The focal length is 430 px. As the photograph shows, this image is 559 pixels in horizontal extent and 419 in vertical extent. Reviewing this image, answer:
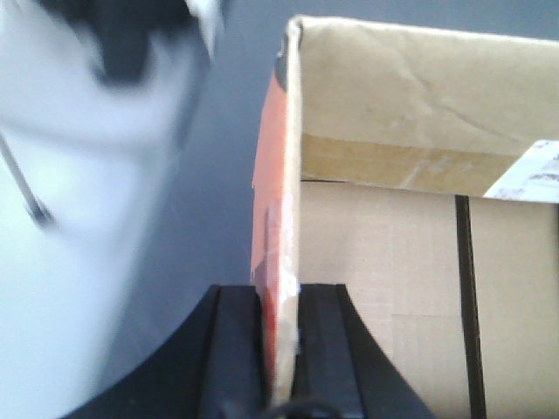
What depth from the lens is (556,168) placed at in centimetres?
21.6

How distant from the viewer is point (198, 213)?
15.25 inches

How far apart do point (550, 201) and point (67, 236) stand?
1203mm

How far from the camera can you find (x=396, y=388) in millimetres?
70

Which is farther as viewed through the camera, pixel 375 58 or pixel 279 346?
pixel 375 58

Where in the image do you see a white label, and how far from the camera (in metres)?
(533, 170), 0.224 metres

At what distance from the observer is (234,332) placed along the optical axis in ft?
0.29

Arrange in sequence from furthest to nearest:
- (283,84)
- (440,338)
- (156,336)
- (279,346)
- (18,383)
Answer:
(18,383), (156,336), (440,338), (283,84), (279,346)

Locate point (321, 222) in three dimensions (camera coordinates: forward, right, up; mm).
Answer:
(288, 35, -22)

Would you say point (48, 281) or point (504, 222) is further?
point (48, 281)

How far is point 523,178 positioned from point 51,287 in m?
1.21

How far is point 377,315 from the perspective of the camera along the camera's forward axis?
0.896ft

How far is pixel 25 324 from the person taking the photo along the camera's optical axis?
1149 millimetres

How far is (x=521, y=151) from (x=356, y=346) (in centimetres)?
16.8

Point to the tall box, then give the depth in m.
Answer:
(393, 289), 0.278 m

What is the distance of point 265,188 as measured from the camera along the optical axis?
0.14 m

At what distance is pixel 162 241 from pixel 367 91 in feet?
0.86

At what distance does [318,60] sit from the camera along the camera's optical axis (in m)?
0.15

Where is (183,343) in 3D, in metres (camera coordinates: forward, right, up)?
(0.082, -0.016, -0.029)
